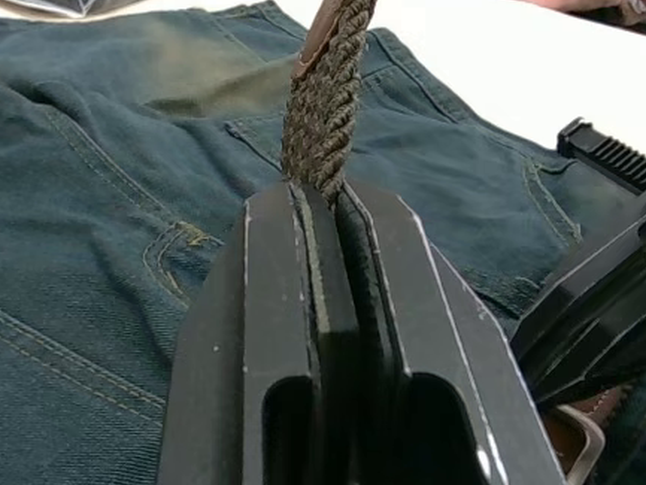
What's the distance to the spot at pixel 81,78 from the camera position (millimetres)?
345
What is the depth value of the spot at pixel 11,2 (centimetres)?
48.8
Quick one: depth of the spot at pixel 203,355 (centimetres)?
6.1
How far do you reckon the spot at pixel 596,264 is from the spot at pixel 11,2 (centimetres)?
52.1
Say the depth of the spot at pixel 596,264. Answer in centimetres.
17.3
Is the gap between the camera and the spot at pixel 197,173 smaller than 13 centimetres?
no
